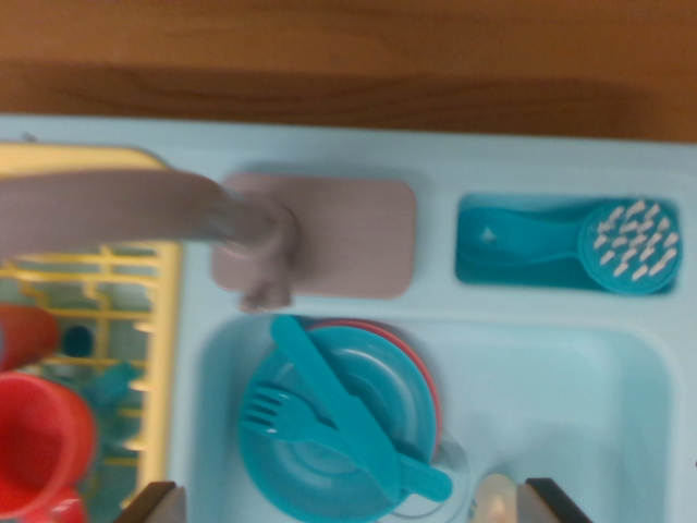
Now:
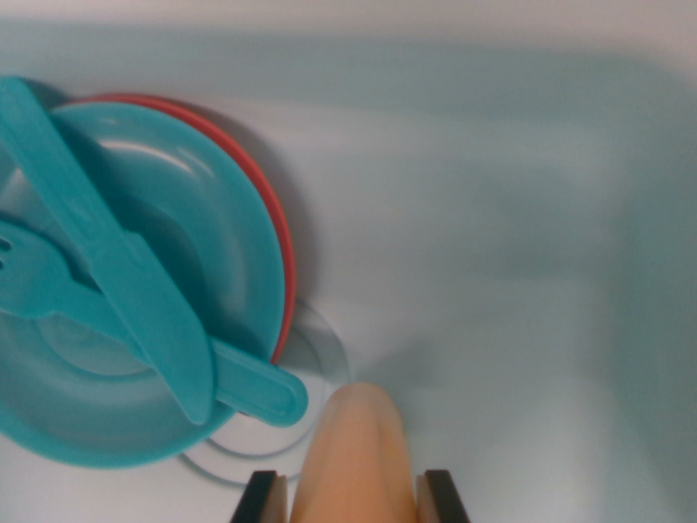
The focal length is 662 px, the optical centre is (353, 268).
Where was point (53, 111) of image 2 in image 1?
[308, 331]
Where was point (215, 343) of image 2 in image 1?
[400, 456]
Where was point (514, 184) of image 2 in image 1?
[557, 359]
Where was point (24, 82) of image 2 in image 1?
[293, 317]
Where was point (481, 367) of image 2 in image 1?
[543, 462]
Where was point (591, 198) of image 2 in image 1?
[600, 368]
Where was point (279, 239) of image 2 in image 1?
[430, 395]
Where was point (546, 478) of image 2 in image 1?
out of view
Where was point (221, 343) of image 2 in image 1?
[404, 456]
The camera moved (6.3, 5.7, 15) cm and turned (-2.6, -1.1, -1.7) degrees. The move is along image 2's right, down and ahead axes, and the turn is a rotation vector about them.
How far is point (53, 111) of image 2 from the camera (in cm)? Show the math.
In image 1: (308, 331)
Lens distortion: small
Without the rotation = (308, 331) rotated by (2.6, 1.1, 1.7) degrees = (319, 300)
Shift in x = 319 - 53 = 266 px
Pixels from centre = 319 - 353 = -34 px
Depth = (focal length * move right - pixels from centre * move ahead) / shift = (662 * 6.3 - (-34) * 15) / 266 = (4170.6 - (-510)) / 266 = 4680.6 / 266 = 17.6 cm
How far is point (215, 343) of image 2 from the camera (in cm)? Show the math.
In image 1: (400, 456)
Lens distortion: small
Without the rotation = (400, 456) rotated by (2.6, 1.1, 1.7) degrees = (407, 426)
Shift in x = 407 - 215 = 192 px
Pixels from centre = 407 - 353 = 54 px
Depth = (focal length * move right - pixels from centre * move ahead) / shift = (662 * 6.3 - 54 * 15) / 192 = (4170.6 - 810) / 192 = 3360.6 / 192 = 17.5 cm
